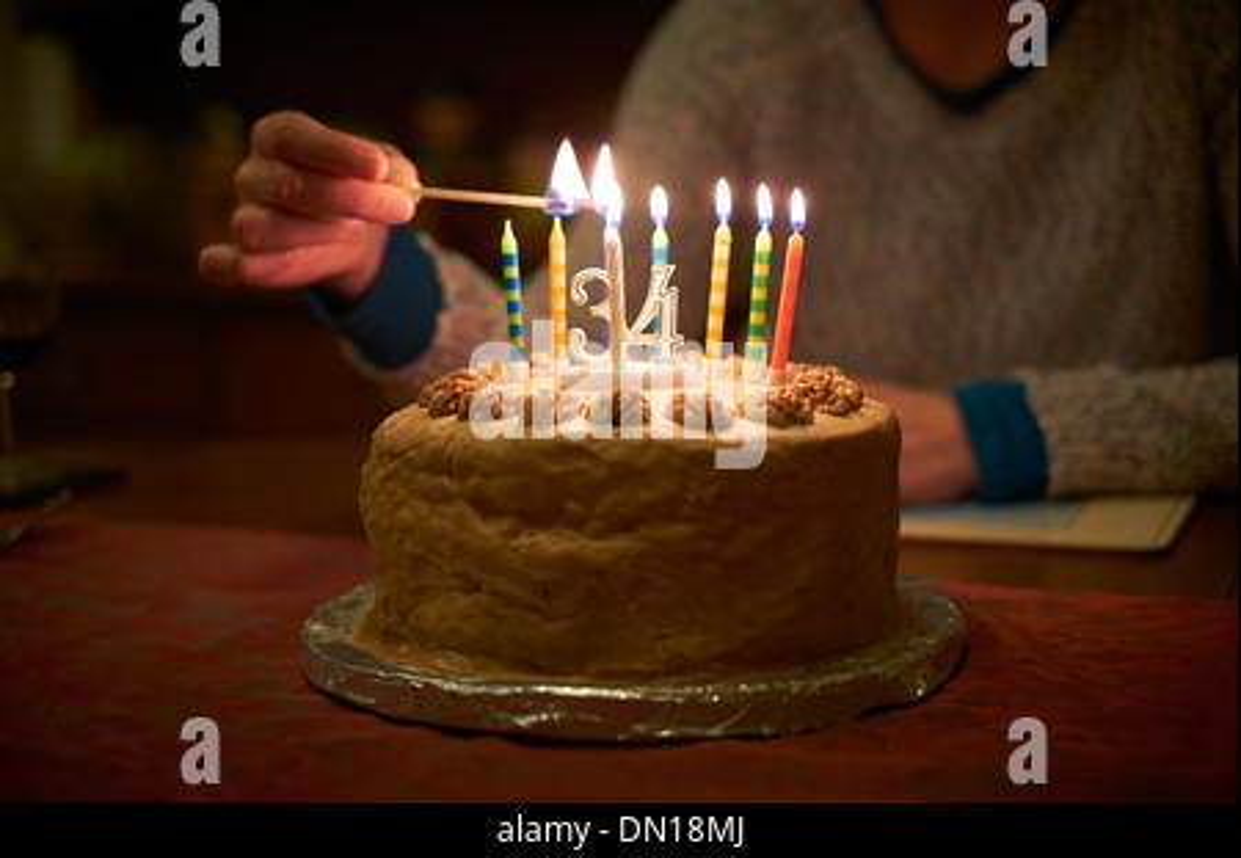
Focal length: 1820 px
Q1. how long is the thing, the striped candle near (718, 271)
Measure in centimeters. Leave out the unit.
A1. 7.5

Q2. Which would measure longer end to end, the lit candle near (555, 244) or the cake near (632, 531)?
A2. cake

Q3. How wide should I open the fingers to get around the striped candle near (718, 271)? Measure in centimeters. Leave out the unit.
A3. 0.6

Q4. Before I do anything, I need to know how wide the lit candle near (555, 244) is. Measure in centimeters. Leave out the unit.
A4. 0.6

